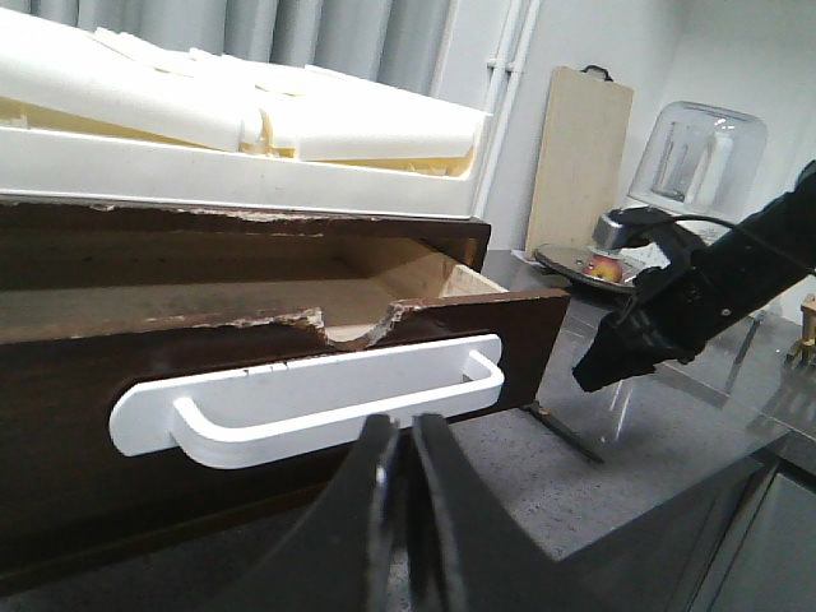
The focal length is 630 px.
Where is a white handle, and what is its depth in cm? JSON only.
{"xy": [259, 415], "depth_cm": 26.7}
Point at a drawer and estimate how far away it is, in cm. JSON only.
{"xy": [125, 298], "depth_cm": 39.7}
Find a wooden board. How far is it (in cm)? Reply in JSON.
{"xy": [588, 107], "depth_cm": 132.6}
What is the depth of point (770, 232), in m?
0.430
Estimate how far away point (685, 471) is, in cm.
61.3
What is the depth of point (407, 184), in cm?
39.6
